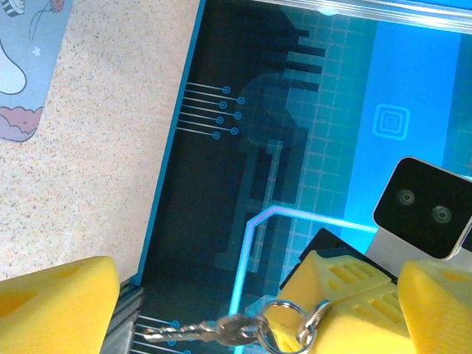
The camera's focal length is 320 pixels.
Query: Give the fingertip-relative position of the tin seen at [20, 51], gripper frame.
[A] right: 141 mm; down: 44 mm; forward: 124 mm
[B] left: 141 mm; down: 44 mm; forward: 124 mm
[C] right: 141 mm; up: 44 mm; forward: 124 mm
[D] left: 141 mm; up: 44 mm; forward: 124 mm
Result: [D]
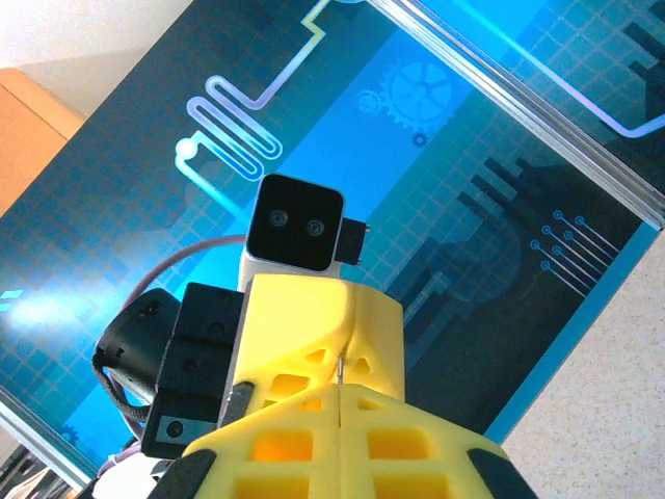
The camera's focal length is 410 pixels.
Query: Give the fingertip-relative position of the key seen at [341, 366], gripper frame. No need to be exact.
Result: right: 0 mm; up: 1 mm; forward: 12 mm
